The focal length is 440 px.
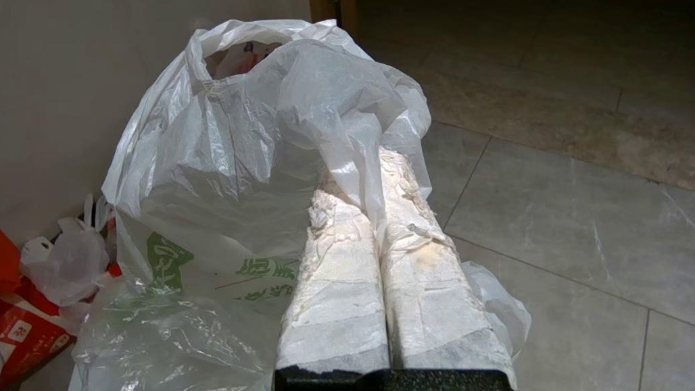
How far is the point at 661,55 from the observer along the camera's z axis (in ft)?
4.74

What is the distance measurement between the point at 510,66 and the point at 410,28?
0.44 m

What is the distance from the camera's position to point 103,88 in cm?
98.6

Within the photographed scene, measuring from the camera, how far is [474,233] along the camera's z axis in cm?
99.2

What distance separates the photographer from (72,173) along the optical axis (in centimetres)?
98.6

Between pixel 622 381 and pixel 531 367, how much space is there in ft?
0.48

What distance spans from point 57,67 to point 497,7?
1581mm

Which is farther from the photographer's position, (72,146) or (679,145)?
(679,145)

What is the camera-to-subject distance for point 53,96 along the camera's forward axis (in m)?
0.89

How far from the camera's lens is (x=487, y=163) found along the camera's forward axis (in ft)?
3.75

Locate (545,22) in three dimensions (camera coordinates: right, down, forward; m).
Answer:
(0.742, -0.651, 1.653)

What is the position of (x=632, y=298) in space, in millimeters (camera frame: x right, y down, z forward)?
(550, 199, 864)

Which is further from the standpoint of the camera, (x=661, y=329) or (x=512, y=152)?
(x=512, y=152)

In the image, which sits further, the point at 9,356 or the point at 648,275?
the point at 648,275

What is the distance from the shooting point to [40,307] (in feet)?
2.60

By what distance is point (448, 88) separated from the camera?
1.39 meters

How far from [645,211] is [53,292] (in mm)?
1265
